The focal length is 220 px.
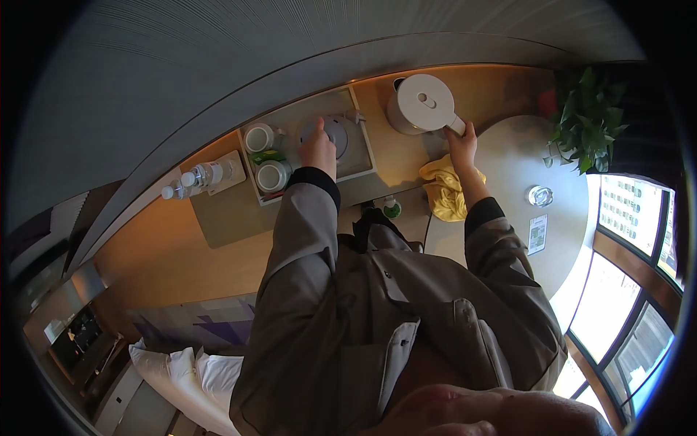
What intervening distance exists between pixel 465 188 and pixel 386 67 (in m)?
0.314

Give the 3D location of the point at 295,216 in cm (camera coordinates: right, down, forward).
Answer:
(-7.3, -0.2, 30.3)

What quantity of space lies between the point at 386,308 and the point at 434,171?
465 mm

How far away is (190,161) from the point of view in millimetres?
601

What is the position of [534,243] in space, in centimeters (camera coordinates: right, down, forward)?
(67.8, 8.4, 60.3)

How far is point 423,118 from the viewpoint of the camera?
1.362 feet

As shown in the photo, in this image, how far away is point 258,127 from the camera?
0.508 metres

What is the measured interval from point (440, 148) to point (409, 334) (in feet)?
1.846

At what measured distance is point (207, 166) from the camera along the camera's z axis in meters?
0.457

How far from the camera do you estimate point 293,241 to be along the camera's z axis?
0.932 ft

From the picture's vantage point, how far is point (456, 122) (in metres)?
0.414

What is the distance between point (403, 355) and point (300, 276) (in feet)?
0.476

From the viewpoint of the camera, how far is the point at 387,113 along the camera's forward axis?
545 mm

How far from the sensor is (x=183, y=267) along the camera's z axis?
1.545 metres

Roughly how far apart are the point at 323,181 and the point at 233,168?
0.367 m

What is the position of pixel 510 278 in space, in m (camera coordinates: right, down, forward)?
(0.237, 0.085, 0.254)

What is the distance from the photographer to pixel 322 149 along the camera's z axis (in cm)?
42.2
